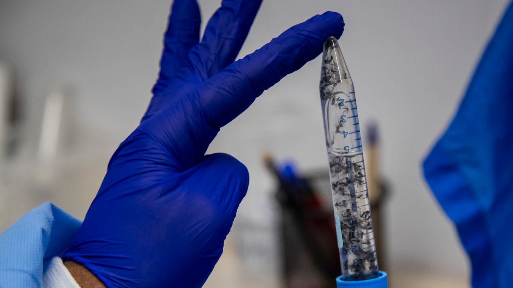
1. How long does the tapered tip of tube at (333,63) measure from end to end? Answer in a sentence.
The estimated length of the tapered tip of tube at (333,63) is 0.8 inches.
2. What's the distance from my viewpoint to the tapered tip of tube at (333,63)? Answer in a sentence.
The tapered tip of tube at (333,63) lies at roughly 12.4 inches from the camera.
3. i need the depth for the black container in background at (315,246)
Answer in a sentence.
From the viewpoint of this photo, the black container in background at (315,246) is 19.5 inches away.
